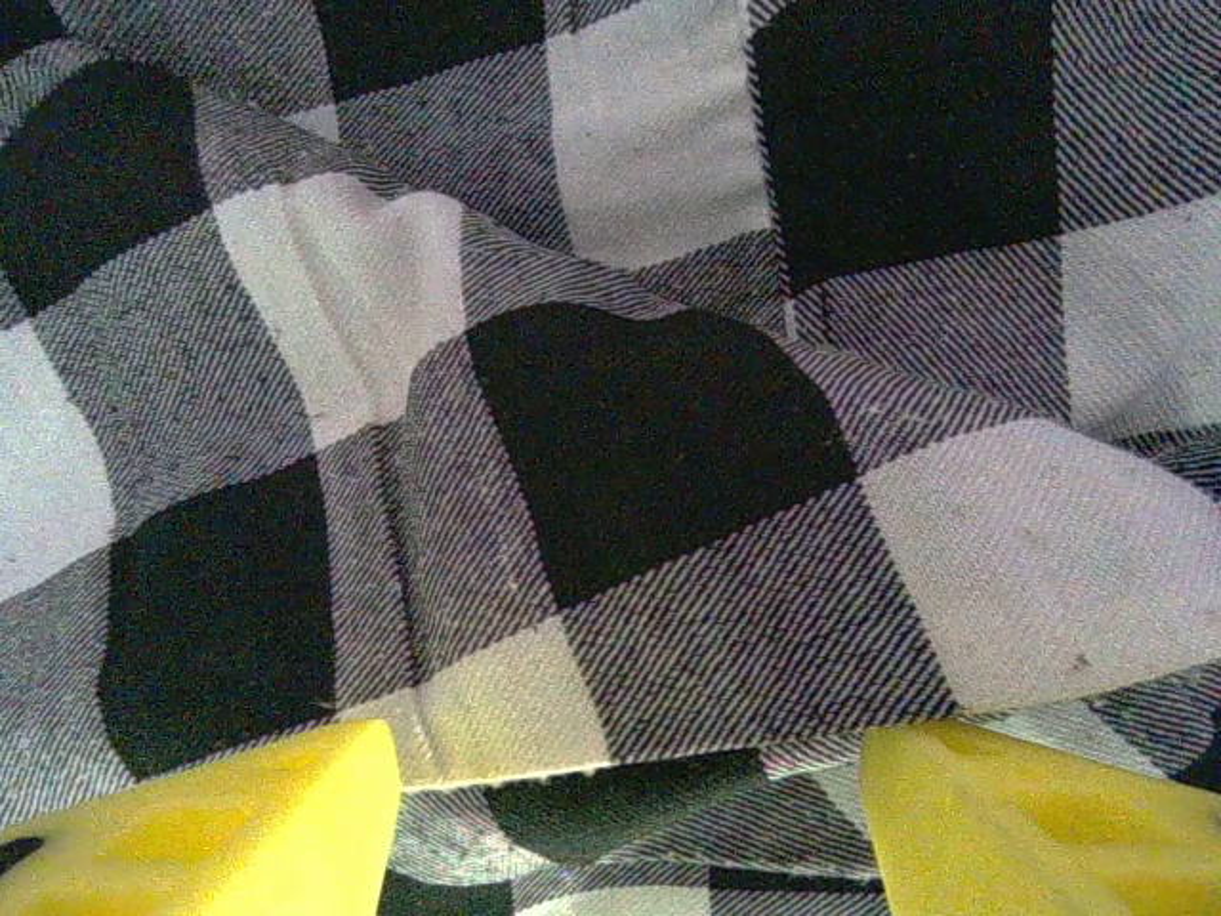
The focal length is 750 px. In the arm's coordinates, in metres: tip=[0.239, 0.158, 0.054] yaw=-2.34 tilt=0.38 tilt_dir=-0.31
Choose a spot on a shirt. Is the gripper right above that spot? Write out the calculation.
Shirt: pixel (630, 478)
Where the gripper would land: (629, 750)
Offset right in the picture ≈ 0.000 m
Offset up in the picture ≈ 0.033 m
Picture right, in the arm's axes = (cos(yaw), sin(yaw)) = (cos(-2.34), sin(-2.34)) = (-0.696, -0.718)
Picture up, in the arm's axes = (-sin(yaw), cos(yaw)) = (0.718, -0.696)
Move = offset right × picture right + offset up × picture up = 0.000 × (-0.696, -0.718) + 0.033 × (0.718, -0.696) = (0.024, -0.023) m
Goal = tip + move = (0.239, 0.158) + (0.024, -0.023) = (0.263, 0.135) m
Length of the move = √(0.024² + (-0.023)²) = 0.033 m
Lined up (within 0.02 m)? 0.033 ≥ 0.02, so no
